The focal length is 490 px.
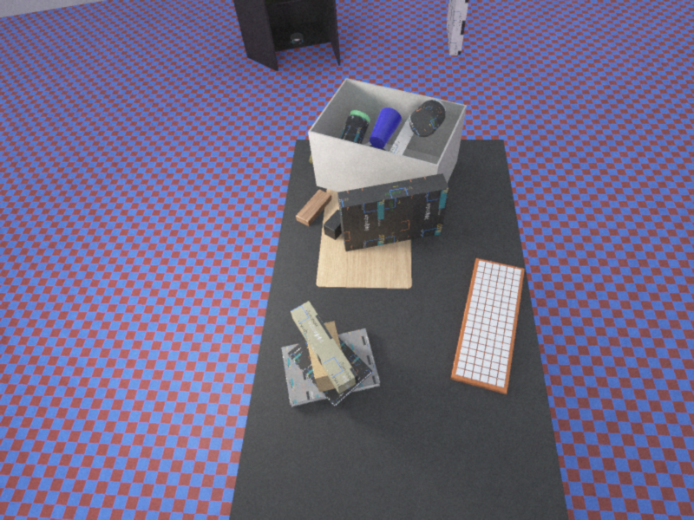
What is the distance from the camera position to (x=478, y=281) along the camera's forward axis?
4.254 feet

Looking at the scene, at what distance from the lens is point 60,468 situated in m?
1.728

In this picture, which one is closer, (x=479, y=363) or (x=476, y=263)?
(x=479, y=363)

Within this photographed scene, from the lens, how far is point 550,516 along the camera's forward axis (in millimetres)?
992

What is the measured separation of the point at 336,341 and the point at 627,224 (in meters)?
1.715

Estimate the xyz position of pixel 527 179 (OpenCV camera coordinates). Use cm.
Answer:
(87.7, -39.1, 236.9)

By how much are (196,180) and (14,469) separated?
1.444 meters

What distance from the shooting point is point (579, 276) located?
2.048 m

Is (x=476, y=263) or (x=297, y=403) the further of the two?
(x=476, y=263)

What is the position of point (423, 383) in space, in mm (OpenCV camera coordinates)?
(184, 296, 1165)

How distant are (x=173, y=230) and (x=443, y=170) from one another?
1454mm

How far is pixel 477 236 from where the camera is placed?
1401mm

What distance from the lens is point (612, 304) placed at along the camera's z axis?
6.444 feet

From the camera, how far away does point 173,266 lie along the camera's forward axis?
86.55 inches

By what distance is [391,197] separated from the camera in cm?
124.6

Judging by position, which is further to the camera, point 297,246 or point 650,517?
point 650,517

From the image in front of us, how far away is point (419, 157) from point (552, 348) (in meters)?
0.920
